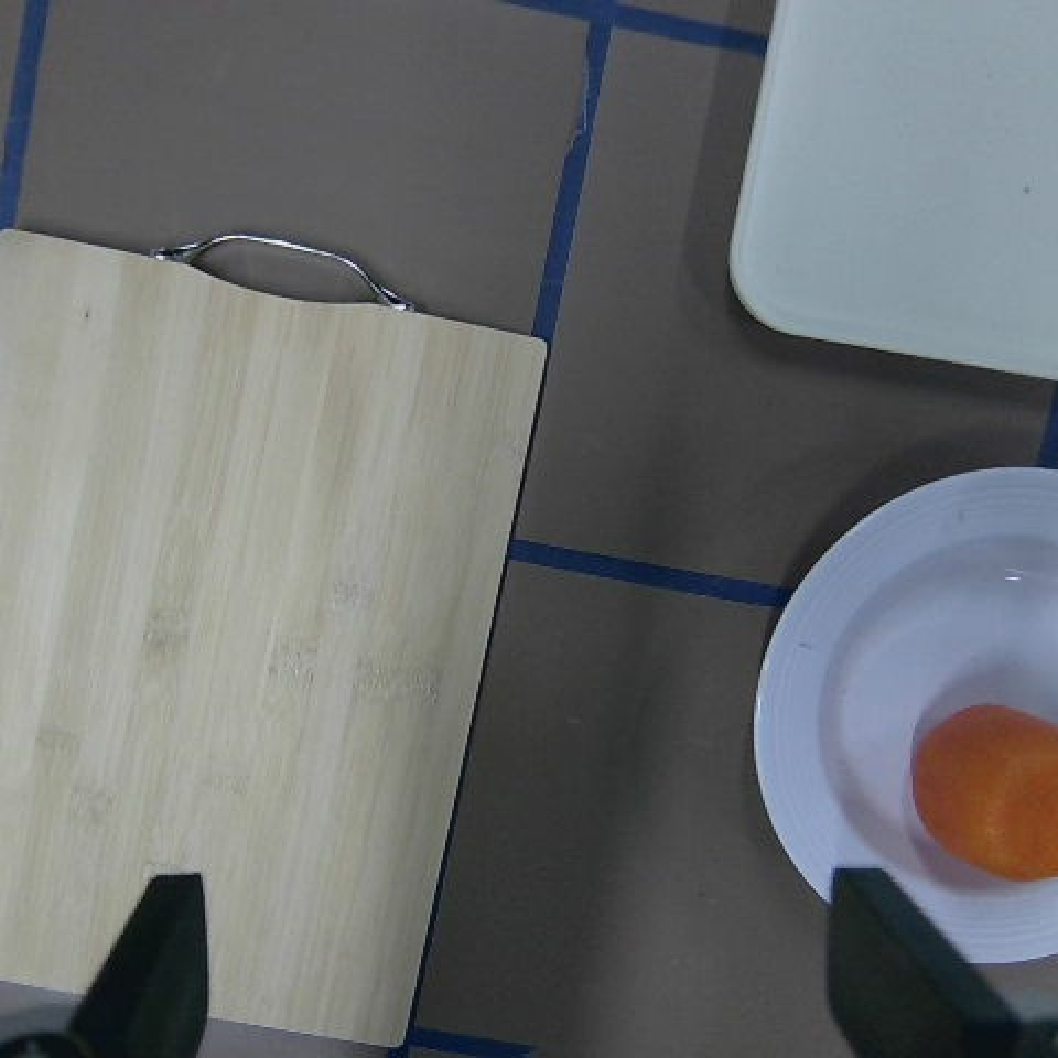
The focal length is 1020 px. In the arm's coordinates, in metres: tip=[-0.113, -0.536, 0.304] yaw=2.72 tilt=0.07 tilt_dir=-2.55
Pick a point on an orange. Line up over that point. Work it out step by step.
Orange: at (1012, 794)
Where the gripper would land: (437, 624)
Offset right in the image ≈ 0.235 m
Offset up in the image ≈ -0.069 m
Image right, in the arm's axes = (cos(yaw), sin(yaw)) = (cos(2.72), sin(2.72)) = (-0.912, 0.409)
Image up, in the arm's axes = (-sin(yaw), cos(yaw)) = (-0.409, -0.912)
Move = offset right × image right + offset up × image up = 0.235 × (-0.912, 0.409) + (-0.069) × (-0.409, -0.912) = (-0.186, 0.159) m
New position = tip + move = (-0.113, -0.536) + (-0.186, 0.159) = (-0.299, -0.377) m
Length of the move = √((-0.186)² + 0.159²) = 0.245 m
Lined up before the move (within 0.02 m)? 0.245 ≥ 0.02, so no
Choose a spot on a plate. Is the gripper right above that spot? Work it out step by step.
Plate: at (979, 589)
Where the gripper would land: (437, 624)
Offset right in the image ≈ 0.248 m
Offset up in the image ≈ 0.011 m
Image right, in the arm's axes = (cos(yaw), sin(yaw)) = (cos(2.72), sin(2.72)) = (-0.912, 0.409)
Image up, in the arm's axes = (-sin(yaw), cos(yaw)) = (-0.409, -0.912)
Move = offset right × image right + offset up × image up = 0.248 × (-0.912, 0.409) + 0.011 × (-0.409, -0.912) = (-0.231, 0.091) m
New position = tip + move = (-0.113, -0.536) + (-0.231, 0.091) = (-0.344, -0.445) m
Length of the move = √((-0.231)² + 0.091²) = 0.248 m
Lined up (within 0.02 m)? 0.248 ≥ 0.02, so no
